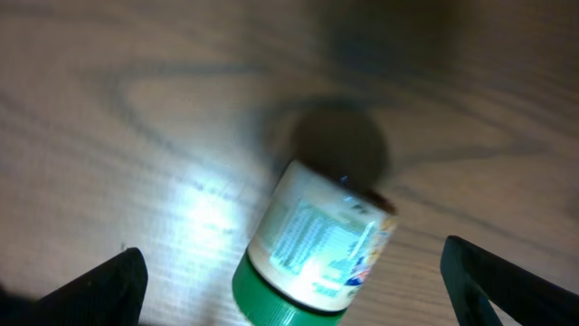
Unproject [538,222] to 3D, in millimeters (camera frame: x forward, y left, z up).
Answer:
(205, -178, -43)

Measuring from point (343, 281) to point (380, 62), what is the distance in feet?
0.44

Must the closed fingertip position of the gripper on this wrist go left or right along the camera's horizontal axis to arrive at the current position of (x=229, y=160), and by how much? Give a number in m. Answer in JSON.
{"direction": "left", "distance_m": 0.038}

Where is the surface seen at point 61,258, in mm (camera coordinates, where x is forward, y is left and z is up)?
(206, 160, -69)

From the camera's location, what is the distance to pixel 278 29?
0.19 meters

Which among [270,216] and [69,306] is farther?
[270,216]

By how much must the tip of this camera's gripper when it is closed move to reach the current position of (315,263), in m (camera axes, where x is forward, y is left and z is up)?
(0.044, -0.014, -0.013)

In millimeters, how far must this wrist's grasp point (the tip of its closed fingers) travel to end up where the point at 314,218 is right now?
47

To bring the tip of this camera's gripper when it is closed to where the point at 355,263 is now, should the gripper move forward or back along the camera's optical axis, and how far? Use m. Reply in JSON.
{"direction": "forward", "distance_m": 0.046}

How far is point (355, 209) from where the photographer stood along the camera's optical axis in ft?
0.44

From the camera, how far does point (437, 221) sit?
0.671 ft

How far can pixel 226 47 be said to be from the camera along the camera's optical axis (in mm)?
187

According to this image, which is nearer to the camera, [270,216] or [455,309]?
[455,309]

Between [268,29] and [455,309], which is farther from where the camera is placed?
[268,29]

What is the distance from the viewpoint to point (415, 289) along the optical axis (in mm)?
212

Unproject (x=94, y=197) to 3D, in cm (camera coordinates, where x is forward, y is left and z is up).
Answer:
(20.0, 13.2, -2.5)

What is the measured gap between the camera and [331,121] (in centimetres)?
19.4

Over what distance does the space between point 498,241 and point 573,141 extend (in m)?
0.08

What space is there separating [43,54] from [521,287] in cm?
26.1

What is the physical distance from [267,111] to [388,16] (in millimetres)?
98

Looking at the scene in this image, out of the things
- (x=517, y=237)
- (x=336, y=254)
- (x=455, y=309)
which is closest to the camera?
(x=455, y=309)

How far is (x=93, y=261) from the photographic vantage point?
20.7 centimetres

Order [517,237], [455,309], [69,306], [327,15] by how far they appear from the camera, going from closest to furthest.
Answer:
[69,306] → [455,309] → [327,15] → [517,237]

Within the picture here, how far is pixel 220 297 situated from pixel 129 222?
83 millimetres

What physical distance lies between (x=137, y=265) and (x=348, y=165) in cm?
14.3

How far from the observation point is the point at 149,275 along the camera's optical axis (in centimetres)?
20.8

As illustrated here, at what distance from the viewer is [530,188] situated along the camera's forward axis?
0.20 m
